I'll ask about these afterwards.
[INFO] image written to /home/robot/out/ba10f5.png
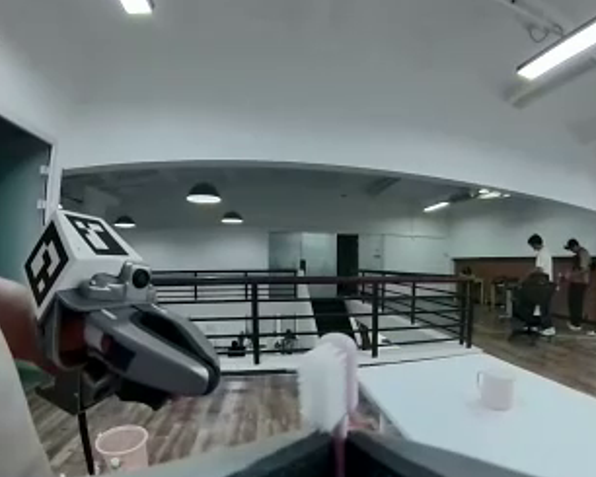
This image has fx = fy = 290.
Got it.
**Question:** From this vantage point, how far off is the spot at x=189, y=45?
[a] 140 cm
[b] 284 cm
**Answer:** b

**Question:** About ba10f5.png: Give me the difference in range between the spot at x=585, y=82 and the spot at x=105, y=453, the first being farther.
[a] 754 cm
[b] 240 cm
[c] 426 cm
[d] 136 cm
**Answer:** d

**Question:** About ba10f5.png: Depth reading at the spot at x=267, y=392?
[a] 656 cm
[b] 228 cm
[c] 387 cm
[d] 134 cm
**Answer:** b

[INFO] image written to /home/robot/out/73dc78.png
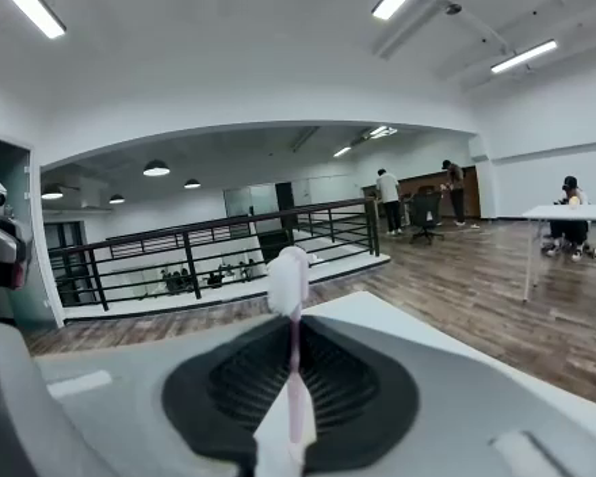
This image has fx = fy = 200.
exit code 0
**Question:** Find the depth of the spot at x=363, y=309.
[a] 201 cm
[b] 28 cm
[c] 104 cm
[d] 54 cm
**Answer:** d

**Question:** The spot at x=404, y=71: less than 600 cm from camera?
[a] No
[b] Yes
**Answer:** b

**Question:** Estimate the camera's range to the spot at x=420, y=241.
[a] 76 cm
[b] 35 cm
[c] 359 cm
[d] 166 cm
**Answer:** c

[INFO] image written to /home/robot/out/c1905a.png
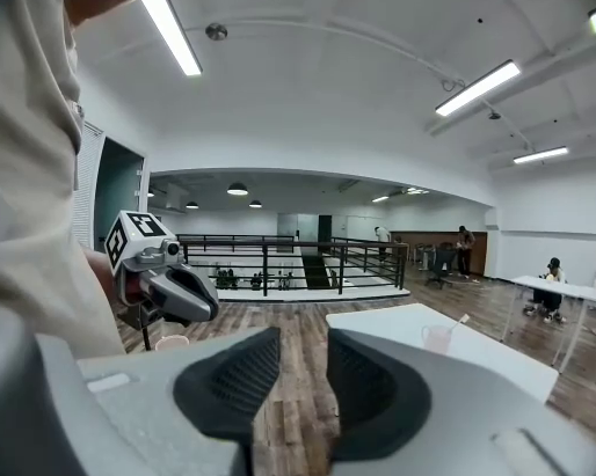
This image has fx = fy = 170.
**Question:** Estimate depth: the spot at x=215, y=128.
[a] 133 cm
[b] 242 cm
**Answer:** b

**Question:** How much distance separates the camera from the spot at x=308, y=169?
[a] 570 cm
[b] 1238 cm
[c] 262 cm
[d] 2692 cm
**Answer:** c

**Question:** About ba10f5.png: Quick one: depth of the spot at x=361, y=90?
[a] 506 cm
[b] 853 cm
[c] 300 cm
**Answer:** c

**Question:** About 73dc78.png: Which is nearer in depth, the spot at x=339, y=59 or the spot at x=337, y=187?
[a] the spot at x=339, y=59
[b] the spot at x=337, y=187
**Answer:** a

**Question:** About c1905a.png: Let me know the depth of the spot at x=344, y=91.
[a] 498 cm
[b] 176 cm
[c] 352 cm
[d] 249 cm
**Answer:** d

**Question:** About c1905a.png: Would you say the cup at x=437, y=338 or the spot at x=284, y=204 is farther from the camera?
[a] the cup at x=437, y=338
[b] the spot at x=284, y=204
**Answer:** b

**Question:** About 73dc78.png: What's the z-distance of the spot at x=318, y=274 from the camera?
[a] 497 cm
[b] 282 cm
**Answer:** b

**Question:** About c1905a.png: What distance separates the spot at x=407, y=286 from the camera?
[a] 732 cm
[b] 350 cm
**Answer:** b

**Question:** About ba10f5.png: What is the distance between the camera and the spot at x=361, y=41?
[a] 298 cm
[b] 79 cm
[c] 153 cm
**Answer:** a

